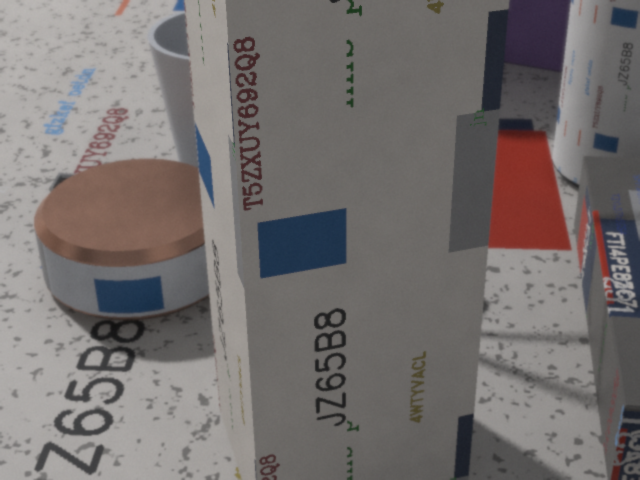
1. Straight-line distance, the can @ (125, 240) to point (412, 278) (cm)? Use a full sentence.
The real-world distance between the can @ (125, 240) and point (412, 278) is approximately 16.5 centimeters.
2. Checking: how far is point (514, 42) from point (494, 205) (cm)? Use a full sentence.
Between point (514, 42) and point (494, 205), the distance is 16.9 centimeters.
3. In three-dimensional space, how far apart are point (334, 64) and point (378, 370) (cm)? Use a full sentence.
Going straight from point (334, 64) to point (378, 370) covers 10.3 centimeters.
